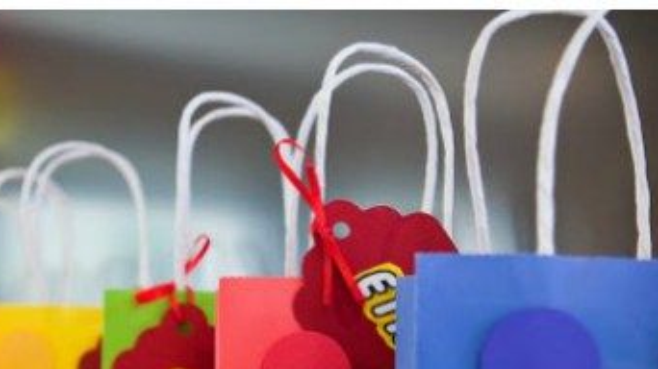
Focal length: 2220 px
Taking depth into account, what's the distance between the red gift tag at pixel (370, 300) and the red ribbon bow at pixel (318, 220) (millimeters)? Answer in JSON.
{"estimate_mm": 41}
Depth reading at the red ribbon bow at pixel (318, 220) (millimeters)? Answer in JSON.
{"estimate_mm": 944}
